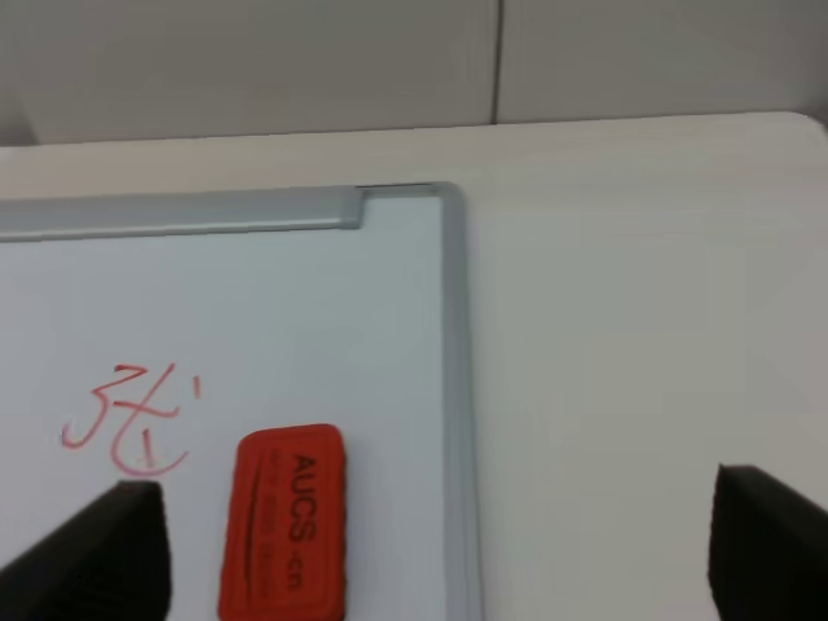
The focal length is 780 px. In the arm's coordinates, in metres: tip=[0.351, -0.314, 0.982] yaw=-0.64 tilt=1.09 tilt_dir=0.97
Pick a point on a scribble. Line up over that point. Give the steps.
Scribble: at (133, 415)
Spot straight below the gripper: below the image
Gap right in the image ≈ -0.193 m
Gap up in the image ≈ 0.204 m
Image right, in the arm's axes = (cos(yaw), sin(yaw)) = (cos(-0.64), sin(-0.64)) = (0.802, -0.597)
Image up, in the arm's axes = (-sin(yaw), cos(yaw)) = (0.597, 0.802)
Move = gap right × image right + gap up × image up = -0.193 × (0.802, -0.597) + 0.204 × (0.597, 0.802) = (-0.033, 0.279) m
Goal = tip + move = (0.351, -0.314) + (-0.033, 0.279) = (0.318, -0.035) m
Length of the move = √((-0.033)² + 0.279²) = 0.281 m
Lined up before the move (within 0.02 m)? 0.281 ≥ 0.02, so no
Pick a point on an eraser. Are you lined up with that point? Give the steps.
Eraser: at (286, 522)
Spot straight below the gripper: below the image
Gap right in the image ≈ -0.086 m
Gap up in the image ≈ 0.117 m
Image right, in the arm's axes = (cos(yaw), sin(yaw)) = (cos(-0.64), sin(-0.64)) = (0.802, -0.597)
Image up, in the arm's axes = (-sin(yaw), cos(yaw)) = (0.597, 0.802)
Move = gap right × image right + gap up × image up = -0.086 × (0.802, -0.597) + 0.117 × (0.597, 0.802) = (0.001, 0.145) m
Goal = tip + move = (0.351, -0.314) + (0.001, 0.145) = (0.352, -0.169) m
Length of the move = √(0.001² + 0.145²) = 0.145 m
Lined up (within 0.02 m)? 0.145 ≥ 0.02, so no
